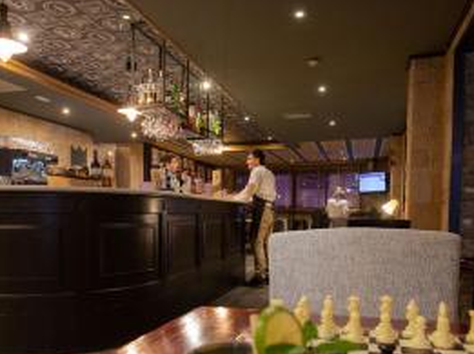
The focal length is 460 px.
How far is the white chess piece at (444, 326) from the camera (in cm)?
88.4
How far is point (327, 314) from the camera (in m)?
0.936
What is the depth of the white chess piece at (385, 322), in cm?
91.3
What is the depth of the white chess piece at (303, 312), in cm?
90.3
